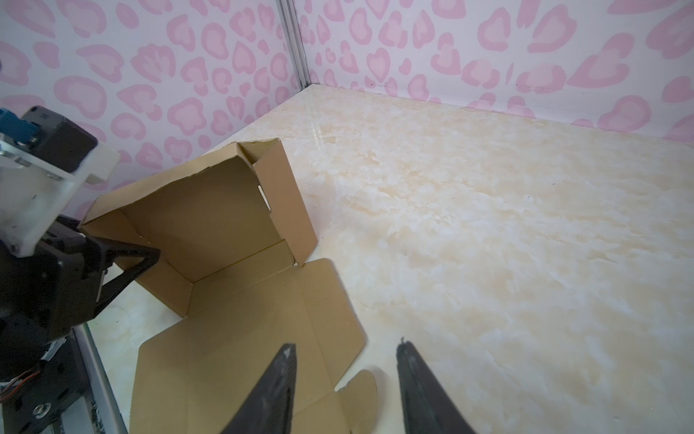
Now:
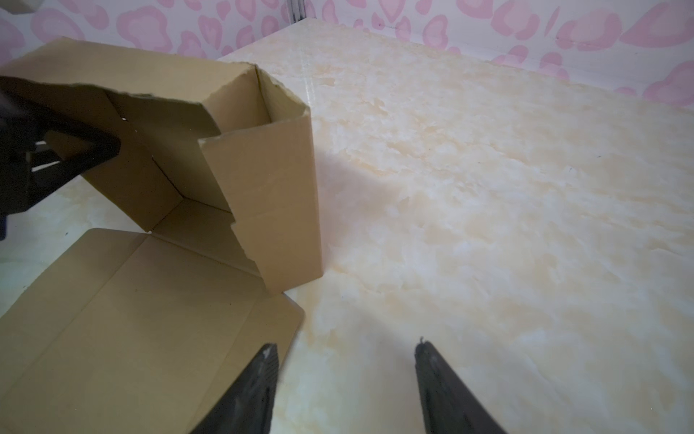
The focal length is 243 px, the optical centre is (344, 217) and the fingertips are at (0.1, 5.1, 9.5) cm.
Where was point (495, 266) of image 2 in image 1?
[464, 282]
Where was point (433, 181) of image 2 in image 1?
[416, 217]
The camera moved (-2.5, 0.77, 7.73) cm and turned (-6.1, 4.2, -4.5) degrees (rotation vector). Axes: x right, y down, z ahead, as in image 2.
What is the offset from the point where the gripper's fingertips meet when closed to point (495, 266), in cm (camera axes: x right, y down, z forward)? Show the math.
In image 1: (464, 282)
Lens distortion: small
With the camera's turn undone = (464, 282) rotated by (6.1, -4.2, 4.5) degrees = (436, 261)
Shift in x = 436 - 495 = -59 px
Pixels from centre = 436 - 344 = 92 px
Depth = (focal length × move right - pixels from centre × move ahead) / shift = (243 × (-2.5) - 92 × 7.73) / (-59) = (-607.5 - 711.16) / (-59) = -1318.66 / (-59) = 22.4 cm
Right of the camera ≈ 14.0 cm
Down from the camera ≈ 4.1 cm
Offset = (right, down, depth) - fingertips = (14.0, 4.1, 22.4) - (0.1, 5.1, 9.5) = (13.9, -1.0, 12.9) cm
Between the fingers? no
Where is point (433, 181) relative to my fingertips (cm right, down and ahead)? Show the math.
In image 1: (416, 217)
Lens distortion: small
With the camera's turn undone = (416, 217) rotated by (6.1, -4.2, 4.5) degrees = (398, 196)
Shift in x = 398 - 433 = -35 px
Pixels from centre = 398 - 344 = 54 px
Depth = (focal length × move right - pixels from centre × move ahead) / shift = (243 × (-2.5) - 54 × 7.73) / (-35) = (-607.5 - 417.42) / (-35) = -1024.92 / (-35) = 29.3 cm
Right of the camera ≈ 10.8 cm
Down from the camera ≈ -4.1 cm
Offset = (right, down, depth) - fingertips = (10.8, -4.1, 29.3) - (0.1, 5.1, 9.5) = (10.7, -9.2, 19.8) cm
Between the fingers? no
